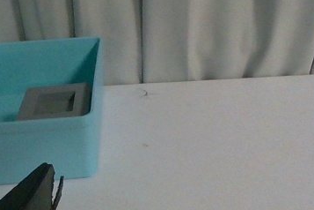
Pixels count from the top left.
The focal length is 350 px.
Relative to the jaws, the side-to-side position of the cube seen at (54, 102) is 144 millimeters left.
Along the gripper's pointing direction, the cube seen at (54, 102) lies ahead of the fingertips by 328 millimeters.
